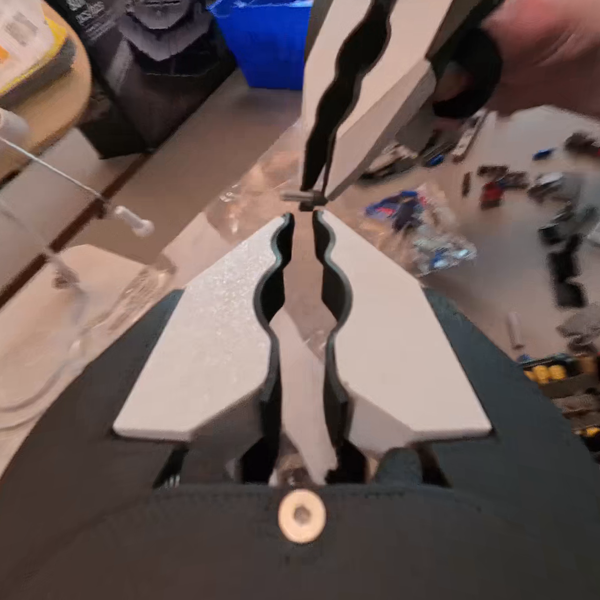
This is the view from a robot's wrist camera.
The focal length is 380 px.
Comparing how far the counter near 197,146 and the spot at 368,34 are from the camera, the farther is the counter near 197,146.
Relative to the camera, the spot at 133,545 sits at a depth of 2 inches.
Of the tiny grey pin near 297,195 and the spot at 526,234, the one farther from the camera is the spot at 526,234.
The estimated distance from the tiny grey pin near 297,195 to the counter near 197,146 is 13 inches.
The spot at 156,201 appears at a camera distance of 15 inches.
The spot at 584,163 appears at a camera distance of 12 inches.
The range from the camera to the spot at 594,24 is 7 inches.
